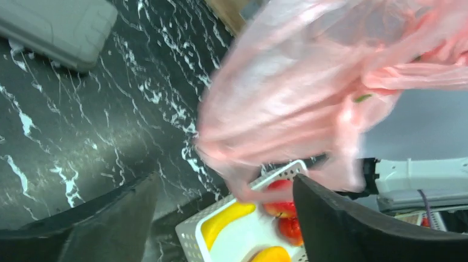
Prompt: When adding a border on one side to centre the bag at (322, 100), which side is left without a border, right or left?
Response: left

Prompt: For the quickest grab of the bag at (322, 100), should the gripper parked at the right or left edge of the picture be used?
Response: right

